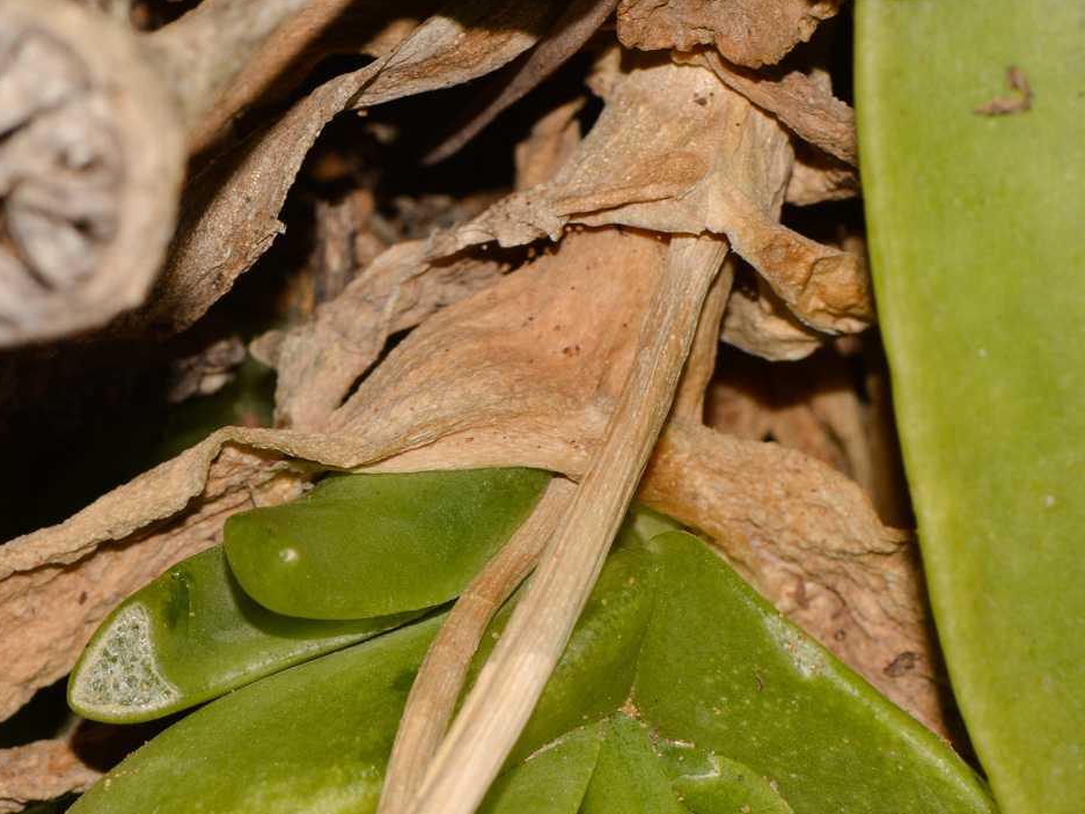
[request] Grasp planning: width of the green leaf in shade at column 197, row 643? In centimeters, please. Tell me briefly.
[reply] Around 0.6 centimeters, I'd say.
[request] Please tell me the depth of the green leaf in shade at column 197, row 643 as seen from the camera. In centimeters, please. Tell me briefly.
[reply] Approximately 7.5 centimeters.
